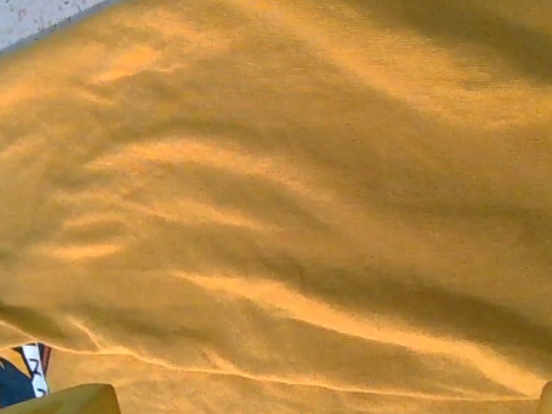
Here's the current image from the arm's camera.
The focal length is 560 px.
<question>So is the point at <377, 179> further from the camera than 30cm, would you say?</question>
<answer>no</answer>
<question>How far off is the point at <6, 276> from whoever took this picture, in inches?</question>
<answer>11.5</answer>
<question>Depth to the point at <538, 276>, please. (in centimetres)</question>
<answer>15.2</answer>
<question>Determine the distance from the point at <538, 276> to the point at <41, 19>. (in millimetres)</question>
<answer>224</answer>
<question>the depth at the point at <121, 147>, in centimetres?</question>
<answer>23.1</answer>
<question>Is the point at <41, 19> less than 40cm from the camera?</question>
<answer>yes</answer>
